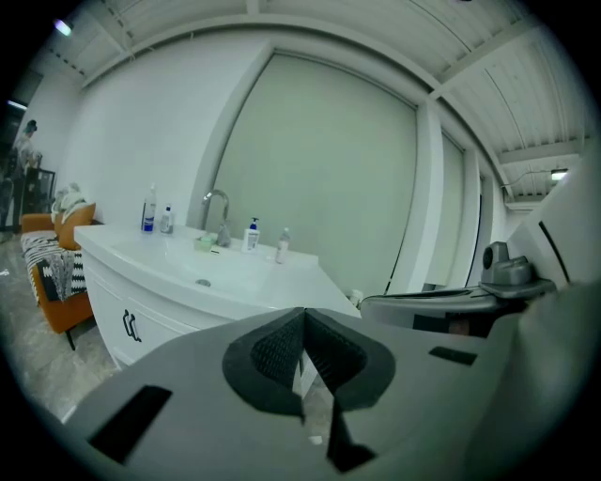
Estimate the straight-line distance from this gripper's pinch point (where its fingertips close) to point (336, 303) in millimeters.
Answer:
267

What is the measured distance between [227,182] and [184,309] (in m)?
0.793

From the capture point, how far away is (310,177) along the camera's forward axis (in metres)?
0.887

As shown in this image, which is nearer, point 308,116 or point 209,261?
point 209,261

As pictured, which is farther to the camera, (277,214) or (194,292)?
(277,214)

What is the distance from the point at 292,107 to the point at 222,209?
87.7cm

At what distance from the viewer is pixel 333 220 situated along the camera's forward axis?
0.945 m

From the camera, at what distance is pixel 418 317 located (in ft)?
0.220

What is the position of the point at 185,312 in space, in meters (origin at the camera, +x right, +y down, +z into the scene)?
(-0.285, 0.179, 0.264)

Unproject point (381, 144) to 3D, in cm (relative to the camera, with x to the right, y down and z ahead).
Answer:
(63.7, -76.5, 92.9)

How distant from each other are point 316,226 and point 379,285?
0.737 m

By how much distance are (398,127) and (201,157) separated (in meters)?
1.560

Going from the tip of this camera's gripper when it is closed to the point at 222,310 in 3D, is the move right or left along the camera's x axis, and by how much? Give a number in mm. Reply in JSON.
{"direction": "left", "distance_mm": 168}

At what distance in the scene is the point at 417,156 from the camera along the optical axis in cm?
98.6

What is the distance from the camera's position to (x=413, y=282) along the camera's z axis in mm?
919

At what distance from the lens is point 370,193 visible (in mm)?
963

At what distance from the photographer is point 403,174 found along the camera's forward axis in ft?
3.239

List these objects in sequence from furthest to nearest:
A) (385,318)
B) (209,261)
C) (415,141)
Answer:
(415,141), (209,261), (385,318)

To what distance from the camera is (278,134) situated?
821 millimetres

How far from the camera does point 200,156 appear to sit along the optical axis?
61.4 centimetres

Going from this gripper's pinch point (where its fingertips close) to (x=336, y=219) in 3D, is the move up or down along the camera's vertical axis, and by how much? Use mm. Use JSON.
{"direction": "up", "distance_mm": 188}

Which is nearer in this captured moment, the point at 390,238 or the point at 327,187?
the point at 327,187

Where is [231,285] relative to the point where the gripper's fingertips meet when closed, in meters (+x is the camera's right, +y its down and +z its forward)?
(-0.282, 0.125, 0.389)

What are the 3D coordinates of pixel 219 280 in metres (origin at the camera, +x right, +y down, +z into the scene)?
(-0.333, 0.166, 0.509)

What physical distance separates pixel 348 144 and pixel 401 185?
551mm

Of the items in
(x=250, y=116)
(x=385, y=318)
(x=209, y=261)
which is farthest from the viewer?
(x=250, y=116)

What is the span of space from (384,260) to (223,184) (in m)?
1.304
